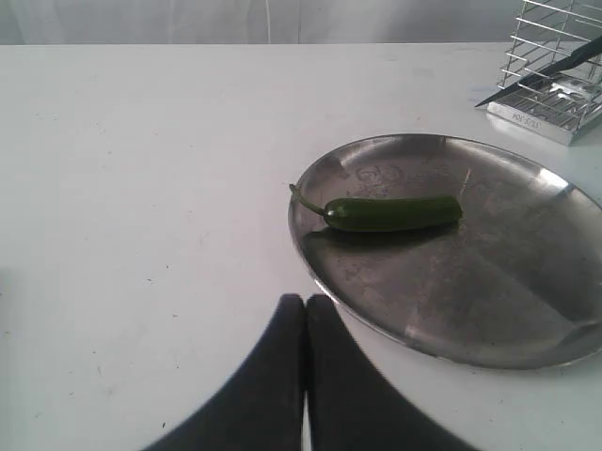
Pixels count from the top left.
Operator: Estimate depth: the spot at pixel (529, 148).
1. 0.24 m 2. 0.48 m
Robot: 2
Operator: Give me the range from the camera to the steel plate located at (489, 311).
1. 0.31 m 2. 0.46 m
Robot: 1
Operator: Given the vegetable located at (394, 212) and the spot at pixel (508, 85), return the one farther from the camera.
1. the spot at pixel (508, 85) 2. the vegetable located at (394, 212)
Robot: 1
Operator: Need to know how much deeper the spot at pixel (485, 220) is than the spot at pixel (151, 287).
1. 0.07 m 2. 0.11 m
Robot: 1
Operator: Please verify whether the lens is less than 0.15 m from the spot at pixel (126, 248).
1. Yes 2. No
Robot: 2
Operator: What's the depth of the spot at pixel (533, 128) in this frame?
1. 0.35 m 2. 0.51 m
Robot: 2
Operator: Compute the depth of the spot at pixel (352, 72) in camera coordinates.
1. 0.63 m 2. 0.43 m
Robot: 1
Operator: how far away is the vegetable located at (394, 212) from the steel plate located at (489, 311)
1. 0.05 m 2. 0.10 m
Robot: 2
